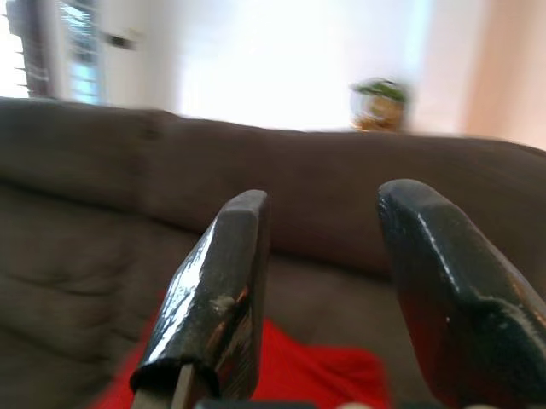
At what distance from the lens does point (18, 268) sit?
0.74 metres

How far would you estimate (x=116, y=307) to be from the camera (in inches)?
26.95

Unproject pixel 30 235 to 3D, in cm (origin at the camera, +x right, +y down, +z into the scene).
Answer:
(-52.8, 8.5, 74.6)

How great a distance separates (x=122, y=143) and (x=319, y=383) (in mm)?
557

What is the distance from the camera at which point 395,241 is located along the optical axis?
8.4 centimetres

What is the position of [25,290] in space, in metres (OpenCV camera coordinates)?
(-0.529, 0.202, 0.732)

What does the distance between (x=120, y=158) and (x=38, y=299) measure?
0.35 m

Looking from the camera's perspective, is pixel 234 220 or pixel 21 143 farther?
pixel 21 143

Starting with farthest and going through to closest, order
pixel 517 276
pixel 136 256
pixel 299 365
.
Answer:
pixel 136 256
pixel 299 365
pixel 517 276

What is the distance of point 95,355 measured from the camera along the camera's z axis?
0.70m

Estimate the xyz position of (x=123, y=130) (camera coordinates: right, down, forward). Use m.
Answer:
(-0.296, -0.131, 0.681)

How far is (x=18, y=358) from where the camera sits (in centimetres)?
68.5

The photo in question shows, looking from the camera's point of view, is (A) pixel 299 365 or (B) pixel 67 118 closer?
(A) pixel 299 365

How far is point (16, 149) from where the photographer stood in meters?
0.75

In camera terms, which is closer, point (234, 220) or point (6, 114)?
point (234, 220)

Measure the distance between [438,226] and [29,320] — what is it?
88.7 centimetres

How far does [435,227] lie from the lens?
68mm

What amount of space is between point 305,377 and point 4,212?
76.9 centimetres

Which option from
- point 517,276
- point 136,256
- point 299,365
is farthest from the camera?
point 136,256

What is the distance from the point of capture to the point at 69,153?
2.337ft

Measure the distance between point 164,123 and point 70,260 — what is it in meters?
0.35

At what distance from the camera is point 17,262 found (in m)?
0.74

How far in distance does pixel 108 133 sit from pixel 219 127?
0.27 meters
